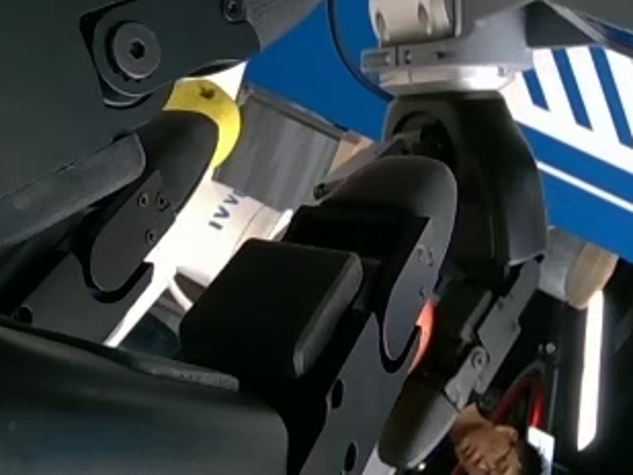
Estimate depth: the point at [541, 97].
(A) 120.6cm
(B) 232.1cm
(A) 120.6cm
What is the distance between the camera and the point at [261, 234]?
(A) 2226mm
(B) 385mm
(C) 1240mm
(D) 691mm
(D) 691mm
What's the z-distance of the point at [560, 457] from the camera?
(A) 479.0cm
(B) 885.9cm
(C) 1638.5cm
(A) 479.0cm
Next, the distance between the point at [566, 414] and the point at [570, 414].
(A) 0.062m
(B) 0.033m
(B) 0.033m
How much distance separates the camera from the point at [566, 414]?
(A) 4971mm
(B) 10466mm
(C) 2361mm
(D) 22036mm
(A) 4971mm
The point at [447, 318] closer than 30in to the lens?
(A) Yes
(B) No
(A) Yes
